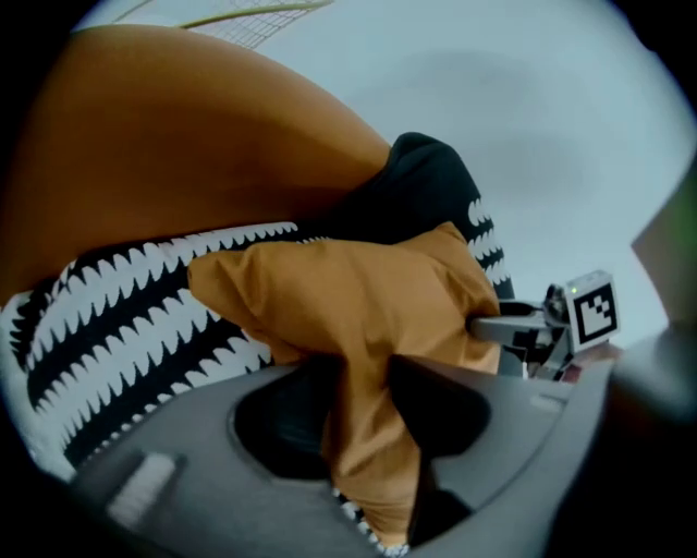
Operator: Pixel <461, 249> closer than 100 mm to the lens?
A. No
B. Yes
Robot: A
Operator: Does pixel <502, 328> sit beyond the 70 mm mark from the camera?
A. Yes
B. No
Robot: A
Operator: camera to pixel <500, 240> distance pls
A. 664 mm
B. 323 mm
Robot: B
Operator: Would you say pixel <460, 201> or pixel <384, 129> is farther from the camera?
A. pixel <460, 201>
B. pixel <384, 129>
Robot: B
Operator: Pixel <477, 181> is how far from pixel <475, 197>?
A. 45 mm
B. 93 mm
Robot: B
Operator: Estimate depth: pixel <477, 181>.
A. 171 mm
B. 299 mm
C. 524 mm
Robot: B
